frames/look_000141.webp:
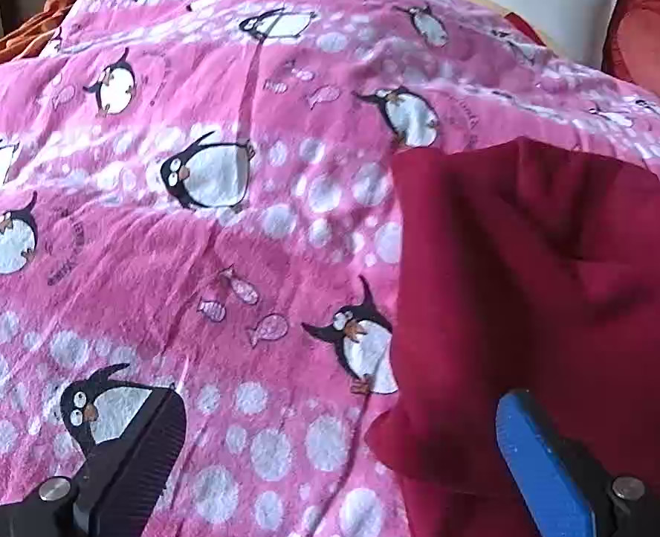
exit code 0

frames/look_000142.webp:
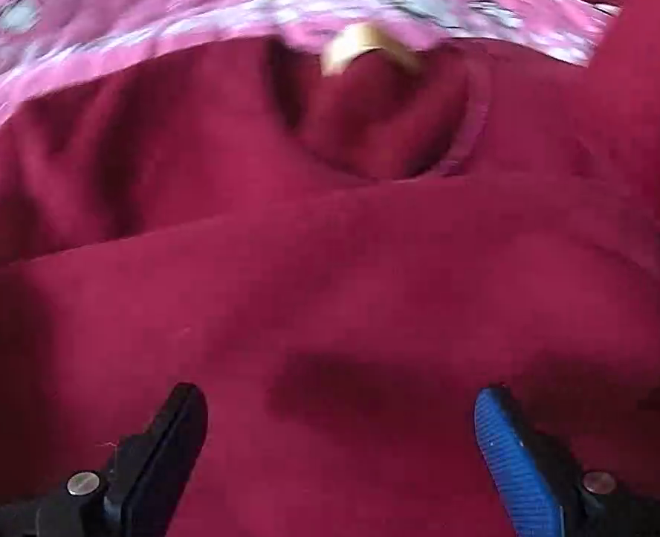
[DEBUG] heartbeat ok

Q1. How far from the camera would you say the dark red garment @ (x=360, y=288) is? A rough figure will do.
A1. 0.14 meters

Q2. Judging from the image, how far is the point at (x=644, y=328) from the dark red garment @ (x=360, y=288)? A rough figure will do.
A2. 0.10 meters

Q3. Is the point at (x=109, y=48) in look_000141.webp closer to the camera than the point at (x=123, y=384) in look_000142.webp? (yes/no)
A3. No

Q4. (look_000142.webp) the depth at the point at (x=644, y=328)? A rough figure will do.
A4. 0.12 meters

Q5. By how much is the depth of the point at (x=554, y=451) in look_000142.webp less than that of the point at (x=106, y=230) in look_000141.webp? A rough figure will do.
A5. 0.13 meters

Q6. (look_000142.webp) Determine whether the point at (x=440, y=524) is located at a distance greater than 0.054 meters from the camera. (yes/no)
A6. Yes

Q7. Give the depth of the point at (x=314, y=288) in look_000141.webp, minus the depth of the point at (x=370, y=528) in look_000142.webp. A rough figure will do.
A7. 0.11 meters

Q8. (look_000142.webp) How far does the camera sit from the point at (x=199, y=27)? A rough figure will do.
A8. 0.21 meters

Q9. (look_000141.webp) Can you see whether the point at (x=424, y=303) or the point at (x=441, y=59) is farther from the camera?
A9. The point at (x=441, y=59)

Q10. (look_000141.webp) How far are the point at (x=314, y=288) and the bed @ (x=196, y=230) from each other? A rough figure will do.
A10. 0.07 meters

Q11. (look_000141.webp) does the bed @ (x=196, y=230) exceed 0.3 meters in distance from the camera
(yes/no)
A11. No

